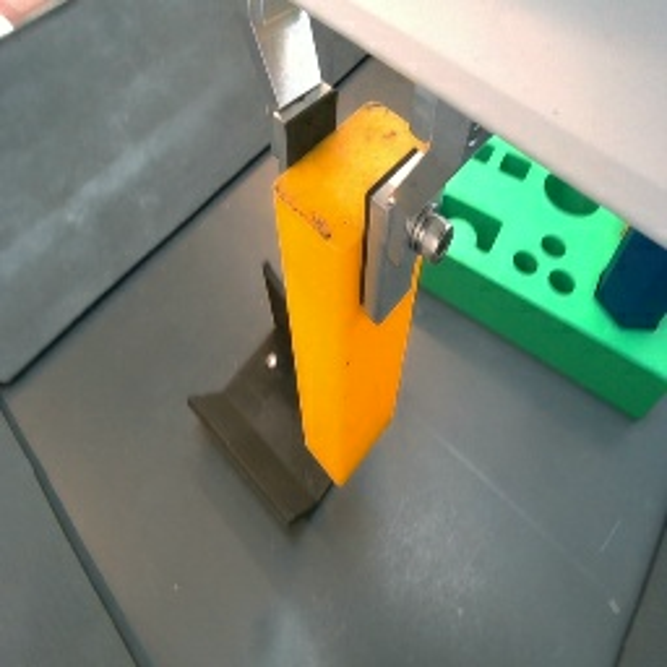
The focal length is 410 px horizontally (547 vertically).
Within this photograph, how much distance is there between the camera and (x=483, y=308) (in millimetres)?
382

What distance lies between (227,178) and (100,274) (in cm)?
17.0

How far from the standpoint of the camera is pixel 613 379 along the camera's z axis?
33.4 cm

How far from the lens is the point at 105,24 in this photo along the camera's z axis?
45.1 cm

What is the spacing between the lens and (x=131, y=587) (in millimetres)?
315

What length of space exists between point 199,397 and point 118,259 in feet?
0.613

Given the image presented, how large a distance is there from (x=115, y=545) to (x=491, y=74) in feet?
1.207

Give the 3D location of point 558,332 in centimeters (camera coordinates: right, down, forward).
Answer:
(19.8, -0.1, 34.3)

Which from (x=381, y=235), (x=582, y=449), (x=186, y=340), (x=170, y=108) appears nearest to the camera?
(x=381, y=235)

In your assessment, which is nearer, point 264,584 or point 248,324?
point 264,584

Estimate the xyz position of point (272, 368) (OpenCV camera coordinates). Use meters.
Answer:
(-0.050, 0.025, 0.381)

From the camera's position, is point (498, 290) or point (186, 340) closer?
point (498, 290)

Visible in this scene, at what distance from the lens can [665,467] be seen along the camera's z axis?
1.062 ft

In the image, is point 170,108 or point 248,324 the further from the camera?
point 170,108

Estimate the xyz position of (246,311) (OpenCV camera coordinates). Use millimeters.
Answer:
(-83, -17, 423)

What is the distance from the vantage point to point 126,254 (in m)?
0.450

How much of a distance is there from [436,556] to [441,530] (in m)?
0.016

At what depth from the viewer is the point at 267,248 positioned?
45.8 cm

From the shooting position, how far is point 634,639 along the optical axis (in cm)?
26.9

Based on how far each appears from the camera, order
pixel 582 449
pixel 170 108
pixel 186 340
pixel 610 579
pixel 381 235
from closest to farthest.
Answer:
pixel 381 235, pixel 610 579, pixel 582 449, pixel 186 340, pixel 170 108

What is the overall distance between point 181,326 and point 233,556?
0.611ft

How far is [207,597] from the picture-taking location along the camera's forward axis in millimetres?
308

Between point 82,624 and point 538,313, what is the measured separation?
39.6 centimetres
